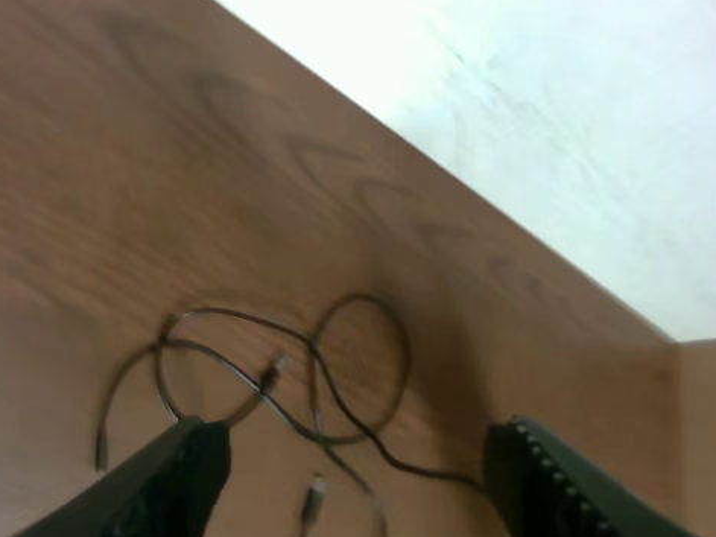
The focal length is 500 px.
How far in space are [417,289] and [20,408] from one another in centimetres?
40.9

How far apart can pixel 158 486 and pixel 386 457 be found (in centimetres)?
48.7

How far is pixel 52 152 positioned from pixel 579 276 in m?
0.78

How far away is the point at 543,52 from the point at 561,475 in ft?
1.63

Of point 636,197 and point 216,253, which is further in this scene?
point 636,197

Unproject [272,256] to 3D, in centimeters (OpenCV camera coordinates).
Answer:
(-8.5, -1.2, 49.2)

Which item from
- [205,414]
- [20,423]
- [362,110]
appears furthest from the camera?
[362,110]

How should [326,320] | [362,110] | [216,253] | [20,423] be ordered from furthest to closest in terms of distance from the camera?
1. [362,110]
2. [326,320]
3. [216,253]
4. [20,423]

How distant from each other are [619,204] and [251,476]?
561 mm

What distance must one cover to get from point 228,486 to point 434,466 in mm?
248

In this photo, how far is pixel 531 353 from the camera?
28.26 inches

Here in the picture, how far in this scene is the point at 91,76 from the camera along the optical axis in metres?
0.42

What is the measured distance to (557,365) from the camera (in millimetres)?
752

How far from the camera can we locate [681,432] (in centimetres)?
90.4

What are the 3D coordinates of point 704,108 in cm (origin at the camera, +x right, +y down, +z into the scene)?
(35.1, -16.2, 49.5)

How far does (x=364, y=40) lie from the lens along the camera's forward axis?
0.52 meters

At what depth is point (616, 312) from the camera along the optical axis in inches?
35.40

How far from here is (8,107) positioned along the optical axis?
0.38 m

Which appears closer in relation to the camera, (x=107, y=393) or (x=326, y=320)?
(x=107, y=393)

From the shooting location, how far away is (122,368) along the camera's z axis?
389 mm

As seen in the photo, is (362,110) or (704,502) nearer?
(362,110)

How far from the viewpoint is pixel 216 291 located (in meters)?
0.45

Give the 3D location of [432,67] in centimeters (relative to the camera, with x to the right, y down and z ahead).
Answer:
(7.9, -21.4, 52.7)
